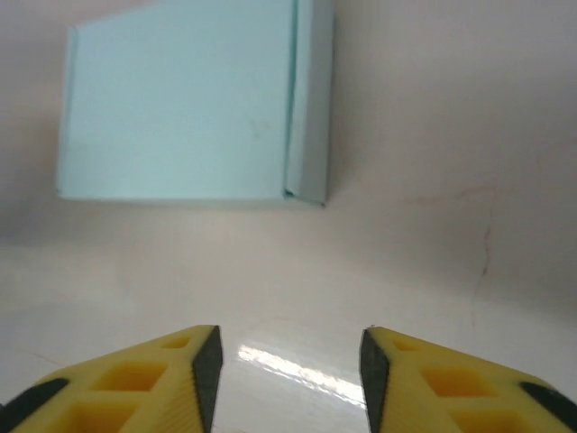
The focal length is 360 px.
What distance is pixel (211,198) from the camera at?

That's 16.0 centimetres.

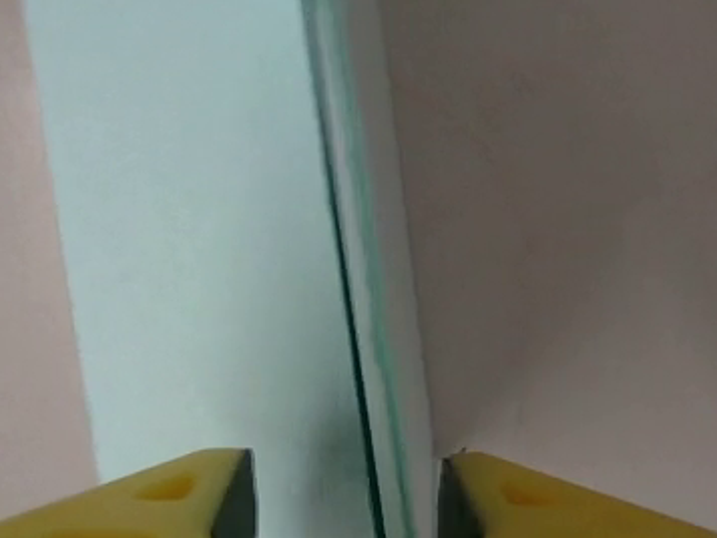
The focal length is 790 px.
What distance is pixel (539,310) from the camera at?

That's 20.0 centimetres.

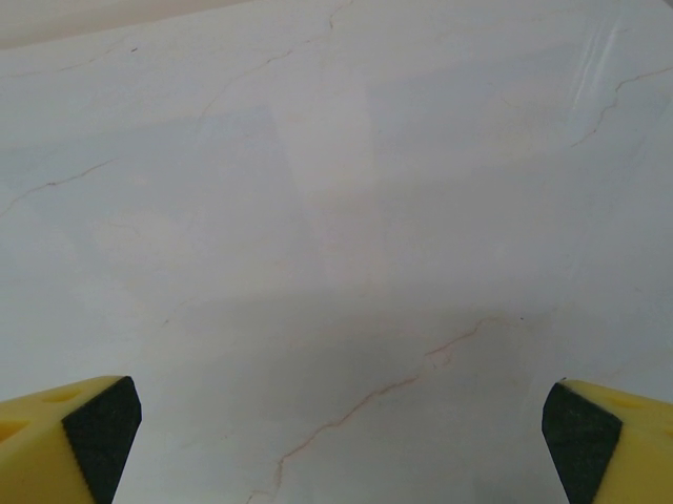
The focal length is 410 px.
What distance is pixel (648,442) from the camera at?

That's 6.4 centimetres.

